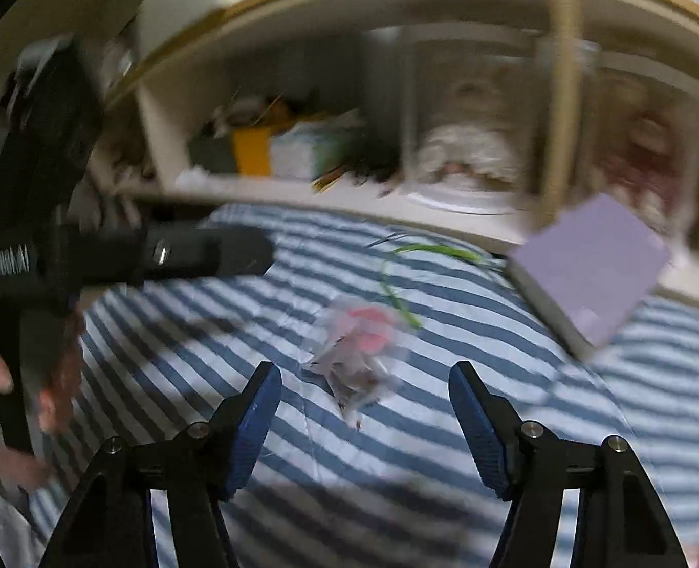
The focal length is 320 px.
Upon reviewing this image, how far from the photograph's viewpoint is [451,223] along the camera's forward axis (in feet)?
0.96

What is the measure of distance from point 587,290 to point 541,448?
0.16 meters

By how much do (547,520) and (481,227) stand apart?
27.6cm

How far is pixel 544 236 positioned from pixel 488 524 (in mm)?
197

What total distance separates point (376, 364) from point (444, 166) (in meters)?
0.23

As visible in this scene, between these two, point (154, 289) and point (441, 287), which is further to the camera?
point (154, 289)

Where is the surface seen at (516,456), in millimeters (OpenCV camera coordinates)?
(43, 45, 65)

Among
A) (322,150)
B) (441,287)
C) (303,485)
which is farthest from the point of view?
(322,150)

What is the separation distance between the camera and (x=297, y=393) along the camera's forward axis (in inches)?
7.14

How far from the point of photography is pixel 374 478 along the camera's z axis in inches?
5.51

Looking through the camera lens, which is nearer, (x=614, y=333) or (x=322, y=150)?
(x=614, y=333)

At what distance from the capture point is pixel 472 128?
0.927 ft

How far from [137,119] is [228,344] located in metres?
1.06

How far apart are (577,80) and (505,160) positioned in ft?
0.43

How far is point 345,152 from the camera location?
1.479ft

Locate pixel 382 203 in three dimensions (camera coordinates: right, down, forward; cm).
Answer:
(3.7, -9.1, 34.7)

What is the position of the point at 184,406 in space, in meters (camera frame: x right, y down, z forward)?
(-0.112, 0.081, 0.180)

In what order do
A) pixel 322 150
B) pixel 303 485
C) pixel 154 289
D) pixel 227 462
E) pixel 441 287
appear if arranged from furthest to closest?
pixel 322 150 → pixel 154 289 → pixel 441 287 → pixel 303 485 → pixel 227 462

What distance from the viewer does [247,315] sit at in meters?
0.24

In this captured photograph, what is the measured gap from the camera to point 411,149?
0.33 metres

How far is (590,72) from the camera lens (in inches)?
7.72

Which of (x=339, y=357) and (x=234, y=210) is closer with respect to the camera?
(x=339, y=357)

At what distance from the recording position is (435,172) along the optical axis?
0.32 meters
